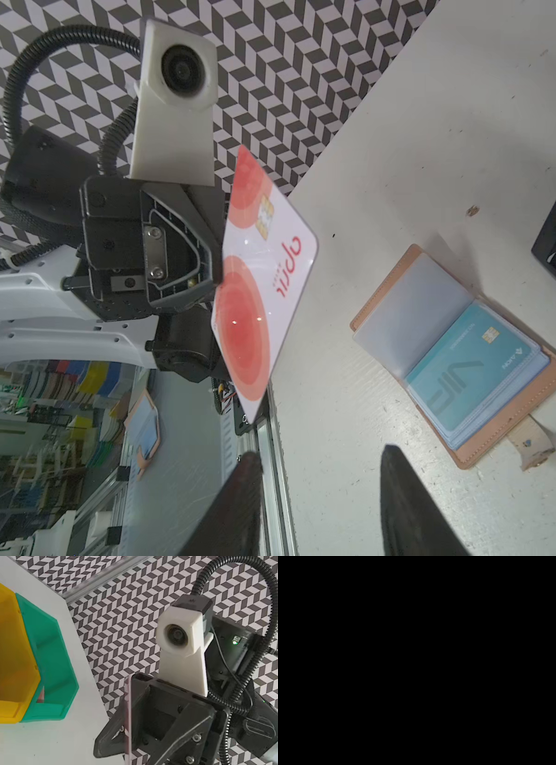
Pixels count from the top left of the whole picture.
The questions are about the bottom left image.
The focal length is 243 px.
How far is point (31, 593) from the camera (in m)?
0.675
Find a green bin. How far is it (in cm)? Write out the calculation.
Position in the image: (46, 711)
Opposite edges: (46, 613), (51, 720)
Size in pixels = sqrt((51 - 46)^2 + (720 - 613)^2) = 107 px
Real size ≈ 19.0 cm
Distance from the camera = focal length * real size / size in pixels = 243 * 19.0 / 107 = 43.1 cm
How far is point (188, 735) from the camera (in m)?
0.195
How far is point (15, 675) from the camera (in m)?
0.358
